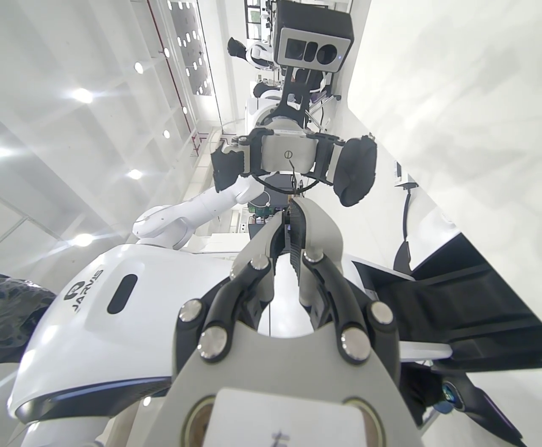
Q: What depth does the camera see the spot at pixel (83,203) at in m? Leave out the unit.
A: 3.89
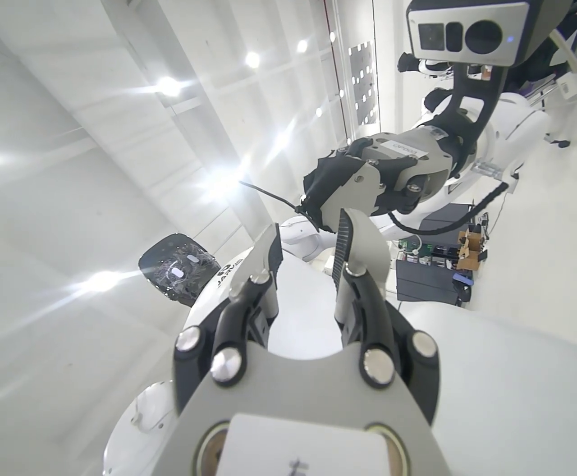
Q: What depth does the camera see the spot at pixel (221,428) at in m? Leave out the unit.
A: 0.05
